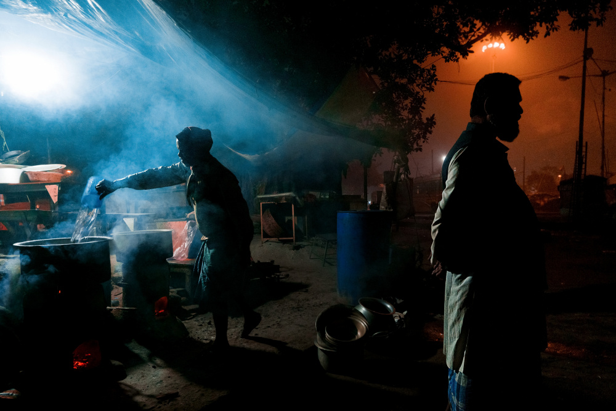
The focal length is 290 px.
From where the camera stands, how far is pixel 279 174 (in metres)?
13.0

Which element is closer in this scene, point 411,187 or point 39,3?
point 39,3

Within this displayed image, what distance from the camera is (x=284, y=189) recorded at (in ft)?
43.8

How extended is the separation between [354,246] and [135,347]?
3412mm

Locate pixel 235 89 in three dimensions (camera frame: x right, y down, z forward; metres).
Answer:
(-1.47, -2.34, 5.78)

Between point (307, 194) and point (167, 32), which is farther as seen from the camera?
point (307, 194)

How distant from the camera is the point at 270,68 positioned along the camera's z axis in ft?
24.9

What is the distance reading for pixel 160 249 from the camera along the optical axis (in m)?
3.94

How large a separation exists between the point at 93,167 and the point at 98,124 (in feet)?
5.26

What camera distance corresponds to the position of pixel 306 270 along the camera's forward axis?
26.7 ft

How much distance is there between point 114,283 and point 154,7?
5.06 metres

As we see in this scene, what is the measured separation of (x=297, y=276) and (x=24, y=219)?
5.48 metres

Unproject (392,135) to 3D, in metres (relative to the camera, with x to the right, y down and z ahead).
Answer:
(1.74, -1.44, 5.89)

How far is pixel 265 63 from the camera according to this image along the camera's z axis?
7.50 metres

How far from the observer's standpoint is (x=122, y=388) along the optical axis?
284 cm

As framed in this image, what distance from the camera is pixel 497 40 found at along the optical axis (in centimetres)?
775

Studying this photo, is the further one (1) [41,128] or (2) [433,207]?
(2) [433,207]

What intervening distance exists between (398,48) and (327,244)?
18.7 ft

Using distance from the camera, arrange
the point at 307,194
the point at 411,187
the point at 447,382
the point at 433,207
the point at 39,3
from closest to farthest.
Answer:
the point at 447,382, the point at 39,3, the point at 411,187, the point at 307,194, the point at 433,207

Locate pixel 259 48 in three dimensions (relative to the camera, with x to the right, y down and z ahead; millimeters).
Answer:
(-1210, -3930, 7172)

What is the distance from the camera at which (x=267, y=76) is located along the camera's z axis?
779 centimetres

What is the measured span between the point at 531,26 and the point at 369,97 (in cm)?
424

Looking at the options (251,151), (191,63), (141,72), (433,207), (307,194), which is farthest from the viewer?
(433,207)
